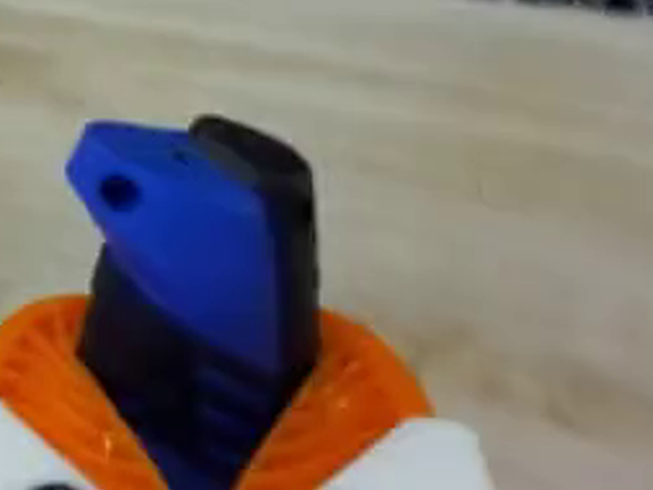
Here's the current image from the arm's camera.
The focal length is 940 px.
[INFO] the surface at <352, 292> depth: 54.0 cm.
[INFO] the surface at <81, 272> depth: 56.0 cm.
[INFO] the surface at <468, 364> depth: 50.7 cm.
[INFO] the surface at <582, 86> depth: 63.2 cm.
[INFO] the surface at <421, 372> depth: 50.5 cm.
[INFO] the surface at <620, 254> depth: 54.7 cm.
